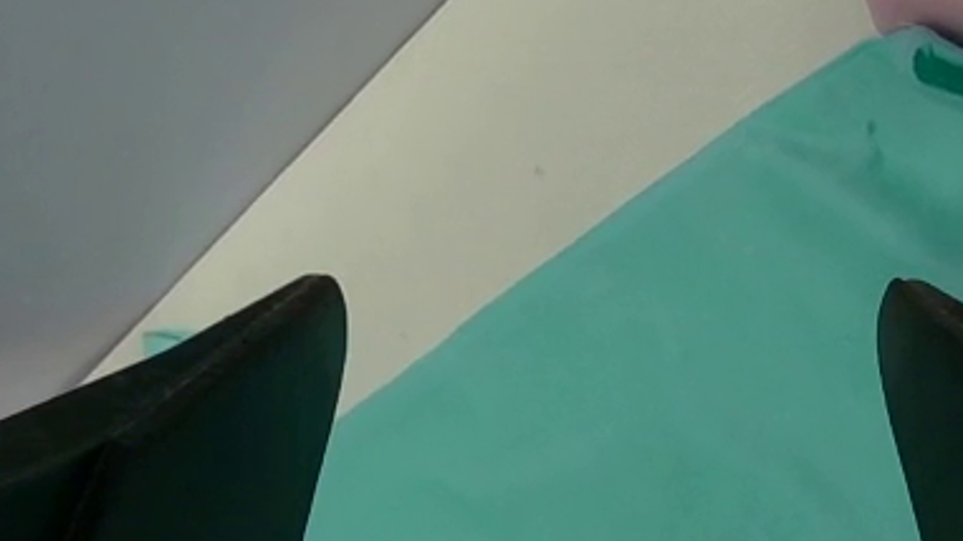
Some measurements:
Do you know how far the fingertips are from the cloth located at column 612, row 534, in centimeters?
18.0cm.
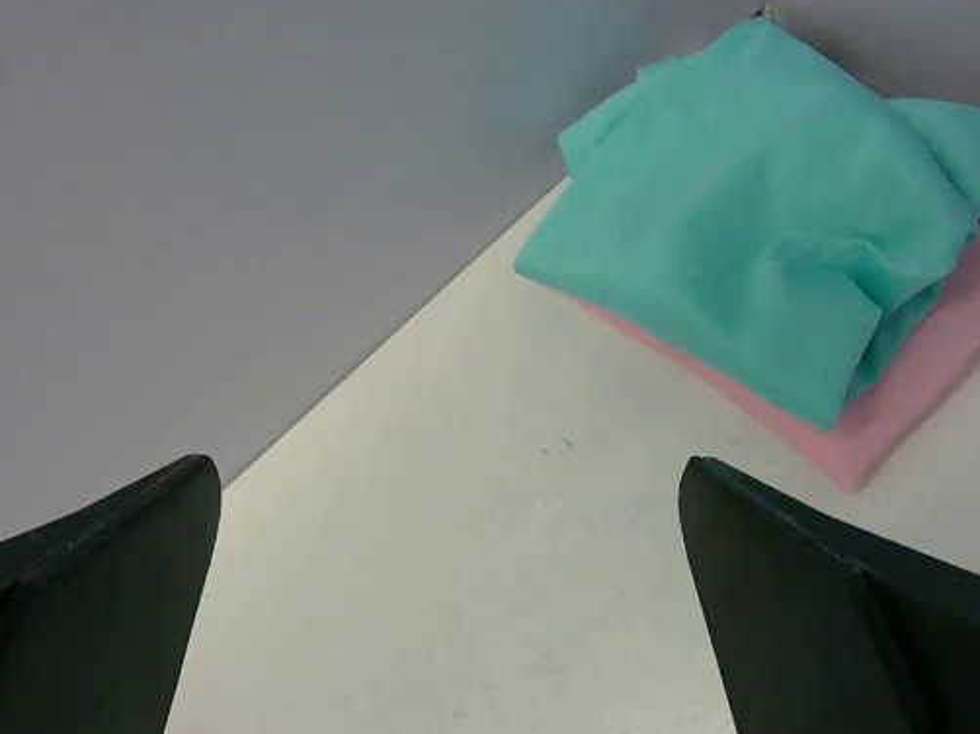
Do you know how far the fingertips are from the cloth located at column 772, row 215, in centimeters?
31.6cm.
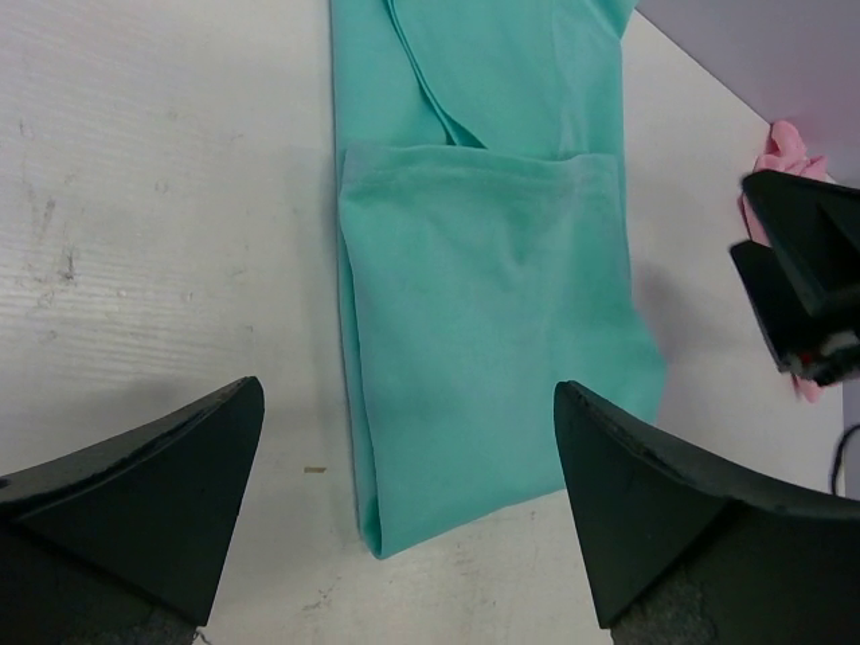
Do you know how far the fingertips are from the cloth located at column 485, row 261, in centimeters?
14.7cm.
